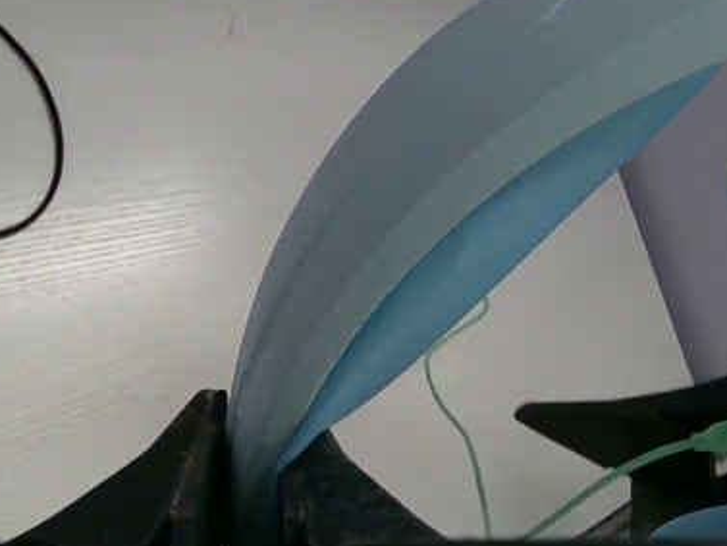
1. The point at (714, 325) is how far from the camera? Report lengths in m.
That's 0.862 metres.
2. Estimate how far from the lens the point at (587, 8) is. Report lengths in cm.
It's 9.6 centimetres away.
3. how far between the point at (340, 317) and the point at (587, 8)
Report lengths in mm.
Approximately 48 millimetres.
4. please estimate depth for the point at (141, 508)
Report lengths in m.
The camera is 0.084 metres from the point at (141, 508).
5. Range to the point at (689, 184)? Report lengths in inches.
I'd say 33.6 inches.
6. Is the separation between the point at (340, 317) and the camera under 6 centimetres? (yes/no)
no
